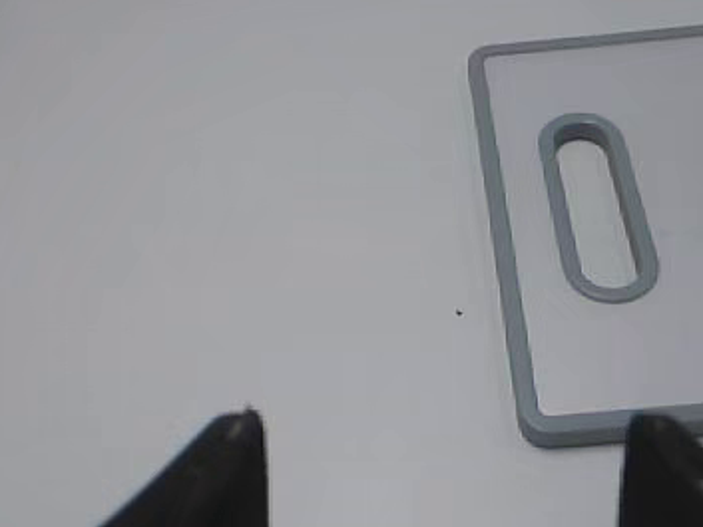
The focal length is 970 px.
Q: Of pixel [158, 152] and pixel [546, 329], which has the smaller depth?
A: pixel [546, 329]
Q: Quick check: how far is pixel [42, 466] from pixel [307, 366]?
A: ~10.9 cm
Q: From the camera, how far is pixel [142, 396]?
A: ~41.4 cm
Q: Estimate the distance from the camera to pixel [628, 168].
A: ~44.7 cm
Q: How far does pixel [42, 466] lie from the point of view of this shot?
A: ~40.0 cm
Q: Checking: how far is pixel [150, 446] from my camera right now?
A: ~39.9 cm
Q: Compute the depth of pixel [307, 366] in camera coordinates.
A: ~41.1 cm
Q: Now find how far pixel [546, 329] is from pixel [158, 152].
A: ~22.4 cm
